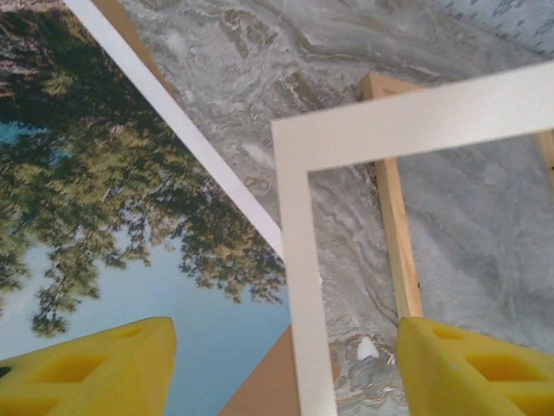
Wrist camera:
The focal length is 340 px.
### The point at <451, 256> is it farther from camera than the point at <150, 143>?
[a] Yes [b] No
[a] Yes

### What's the depth of the point at <95, 116> in this frame?
[a] 5cm [b] 11cm [c] 22cm [d] 47cm
[c] 22cm

### Give me the depth of the point at <84, 204>.
[a] 69cm [b] 21cm [c] 11cm [d] 38cm
[b] 21cm

